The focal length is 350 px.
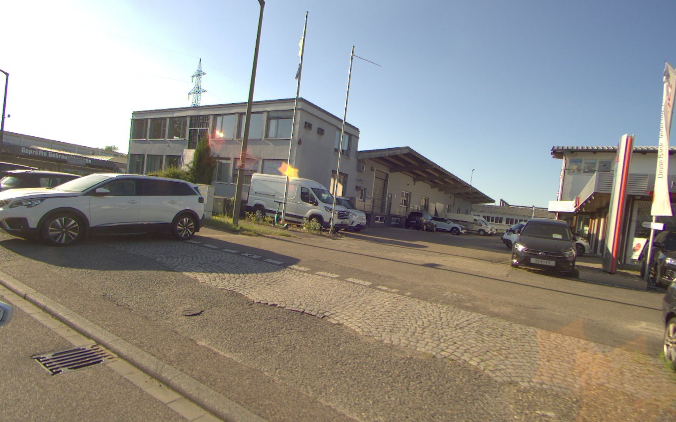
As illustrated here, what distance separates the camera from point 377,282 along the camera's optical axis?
23.6 ft

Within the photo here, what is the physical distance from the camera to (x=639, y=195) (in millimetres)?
12641

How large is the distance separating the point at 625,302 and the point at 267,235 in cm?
1063

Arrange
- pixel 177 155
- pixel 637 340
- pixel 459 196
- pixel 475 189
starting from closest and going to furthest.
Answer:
pixel 637 340 < pixel 177 155 < pixel 475 189 < pixel 459 196

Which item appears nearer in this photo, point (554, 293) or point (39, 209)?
point (39, 209)

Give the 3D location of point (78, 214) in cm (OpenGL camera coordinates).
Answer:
(-561, 13, -747)

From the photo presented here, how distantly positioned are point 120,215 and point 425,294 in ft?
23.5

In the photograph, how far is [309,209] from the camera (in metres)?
17.0

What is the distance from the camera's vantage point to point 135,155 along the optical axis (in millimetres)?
32510

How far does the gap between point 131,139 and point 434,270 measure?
109 feet

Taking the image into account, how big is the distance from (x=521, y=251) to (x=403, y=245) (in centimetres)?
522

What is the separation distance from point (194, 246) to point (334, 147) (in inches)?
710

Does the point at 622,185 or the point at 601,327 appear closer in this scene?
the point at 601,327

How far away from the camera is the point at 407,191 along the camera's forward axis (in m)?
40.1

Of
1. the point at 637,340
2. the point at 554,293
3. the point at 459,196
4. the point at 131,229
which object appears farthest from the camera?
the point at 459,196

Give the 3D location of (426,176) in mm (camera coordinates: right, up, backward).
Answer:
(10011, 4812, -39785)

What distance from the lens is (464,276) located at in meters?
8.73

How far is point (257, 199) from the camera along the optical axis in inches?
738

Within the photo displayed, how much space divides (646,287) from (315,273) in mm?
9322

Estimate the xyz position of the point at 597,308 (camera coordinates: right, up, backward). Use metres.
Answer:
(5.14, -1.68, -6.92)

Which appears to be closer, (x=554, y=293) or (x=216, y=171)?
(x=554, y=293)

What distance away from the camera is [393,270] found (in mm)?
8605

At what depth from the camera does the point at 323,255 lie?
31.8ft
